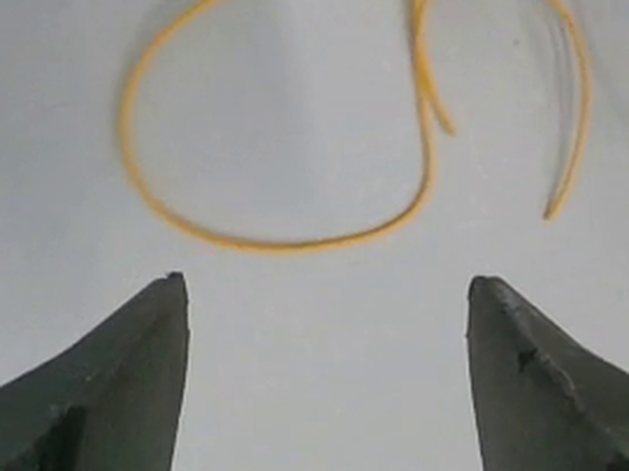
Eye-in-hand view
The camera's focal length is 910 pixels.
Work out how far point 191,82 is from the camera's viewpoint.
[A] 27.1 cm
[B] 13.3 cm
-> [A] 27.1 cm
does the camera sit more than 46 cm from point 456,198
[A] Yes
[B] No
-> [B] No
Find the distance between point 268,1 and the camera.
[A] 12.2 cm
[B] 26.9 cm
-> [B] 26.9 cm
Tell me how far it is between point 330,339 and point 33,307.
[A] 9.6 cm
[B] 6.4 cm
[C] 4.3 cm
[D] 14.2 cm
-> [A] 9.6 cm
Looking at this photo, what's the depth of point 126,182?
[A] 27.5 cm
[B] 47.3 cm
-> [A] 27.5 cm
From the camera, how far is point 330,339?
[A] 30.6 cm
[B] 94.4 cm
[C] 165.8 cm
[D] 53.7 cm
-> [A] 30.6 cm
